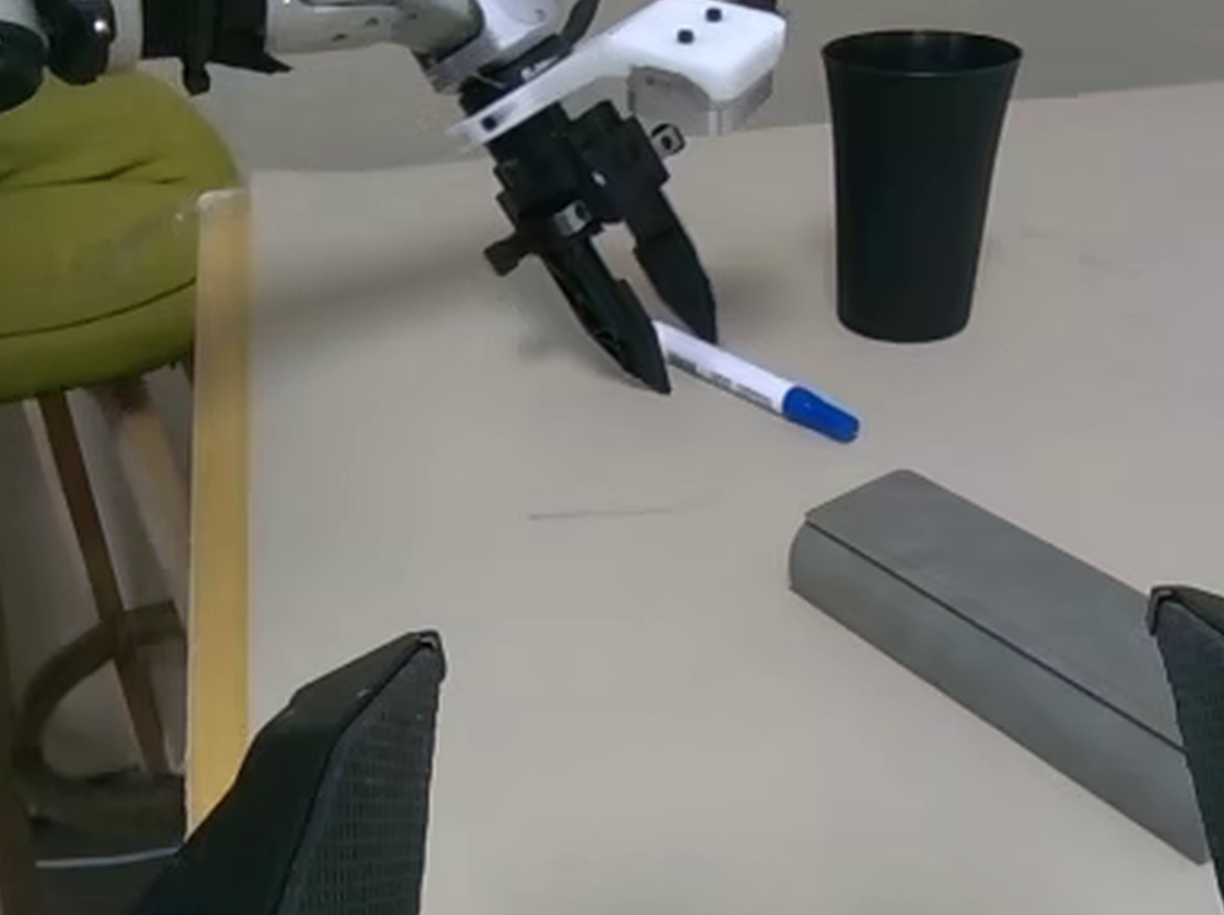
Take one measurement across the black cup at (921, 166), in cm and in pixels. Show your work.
Actual size: about 13.1 cm
Edge pixels: (921, 33), (921, 338)
Size in pixels = 338 - 33 = 305 px
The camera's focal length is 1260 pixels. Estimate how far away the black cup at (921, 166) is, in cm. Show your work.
Depth = focal length * actual size / size in pixels = 1260 * 13.1 / 305 = 54.1 cm
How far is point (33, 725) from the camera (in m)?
1.179
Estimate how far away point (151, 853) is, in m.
1.333
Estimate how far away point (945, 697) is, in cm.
36.7
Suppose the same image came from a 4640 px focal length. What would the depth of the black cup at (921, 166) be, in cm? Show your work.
Depth = focal length * actual size / size in pixels = 4640 * 13.1 / 305 = 199.3 cm
